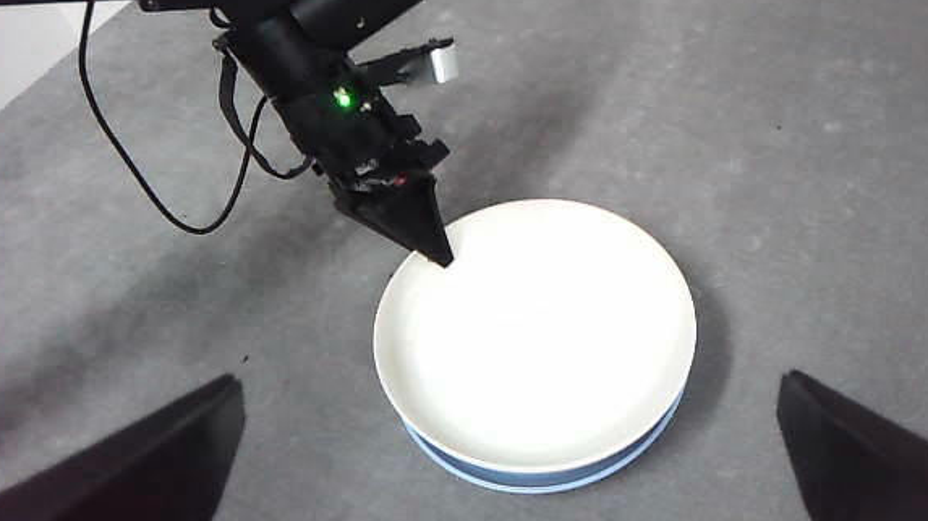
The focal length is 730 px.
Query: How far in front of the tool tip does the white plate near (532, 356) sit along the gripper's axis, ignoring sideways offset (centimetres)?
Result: approx. 31.4 cm
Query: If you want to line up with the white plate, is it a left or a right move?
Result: right
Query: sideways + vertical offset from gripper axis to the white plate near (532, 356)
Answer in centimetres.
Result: 1.4 cm to the right, then 18.7 cm down
